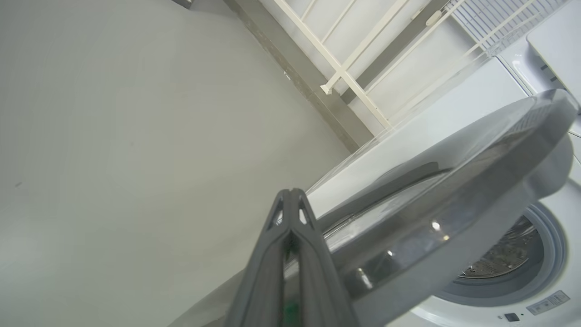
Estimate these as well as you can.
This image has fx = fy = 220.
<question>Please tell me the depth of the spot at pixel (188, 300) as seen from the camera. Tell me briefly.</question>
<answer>The spot at pixel (188, 300) sits 21.6 in from the camera.</answer>
